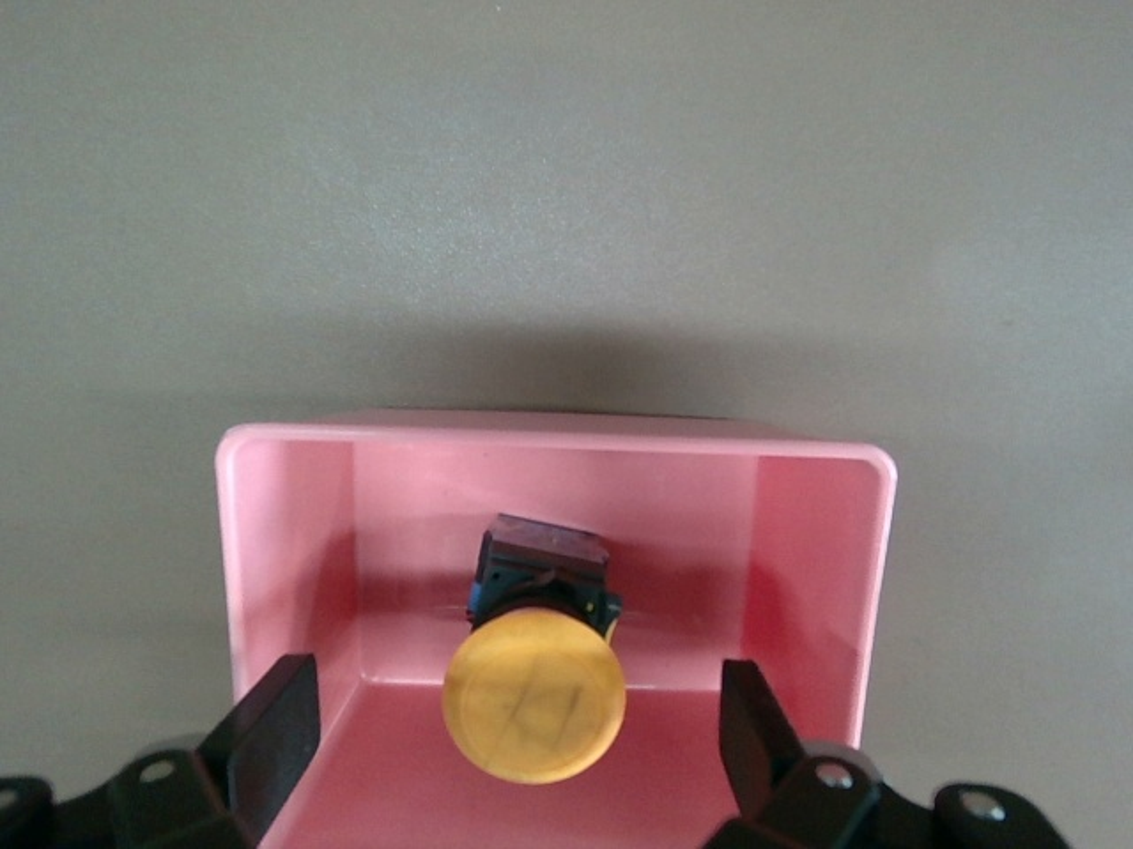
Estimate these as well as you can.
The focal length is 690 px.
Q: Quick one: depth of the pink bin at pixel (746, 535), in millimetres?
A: 220 millimetres
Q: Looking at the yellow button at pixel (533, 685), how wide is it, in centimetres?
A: 3.8 centimetres
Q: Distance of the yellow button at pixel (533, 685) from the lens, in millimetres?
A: 142 millimetres
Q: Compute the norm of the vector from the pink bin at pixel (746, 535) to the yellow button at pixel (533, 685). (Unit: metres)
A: 0.103 metres
